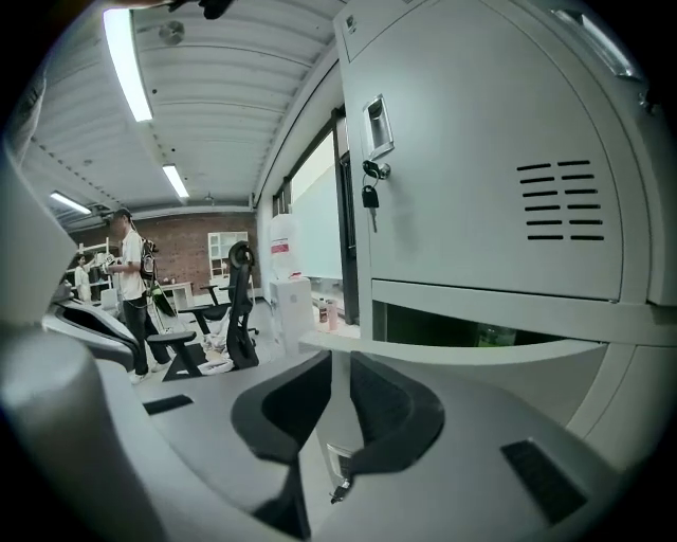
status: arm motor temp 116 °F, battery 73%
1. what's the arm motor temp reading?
116 °F
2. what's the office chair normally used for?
It's normally used for sitting on, usually at a desk.
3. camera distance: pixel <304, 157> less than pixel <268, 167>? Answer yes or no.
yes
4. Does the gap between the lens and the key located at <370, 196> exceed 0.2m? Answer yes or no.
no
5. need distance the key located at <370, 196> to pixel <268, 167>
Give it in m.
3.25
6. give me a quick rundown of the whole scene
The view is of an indoor workspace with a grey metal cabinet close by on the right and black gripper fingers at the bottom. Office chairs and a person wearing a backpack and cap are on the left. A brick wall is in the background, under a white ceiling with strip lights.
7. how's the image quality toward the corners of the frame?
The corners are dark and the view is strongly curved, like a fisheye lens.
